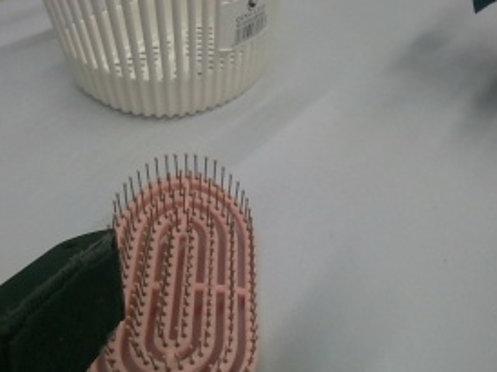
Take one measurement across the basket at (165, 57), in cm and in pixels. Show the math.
Physical size ≈ 12.7 cm
Opposite edges: (68, 58), (265, 58)
Apparent size = 265 − 68 = 197 px
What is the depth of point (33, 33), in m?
0.300
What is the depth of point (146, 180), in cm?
23.1
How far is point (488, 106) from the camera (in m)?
0.331
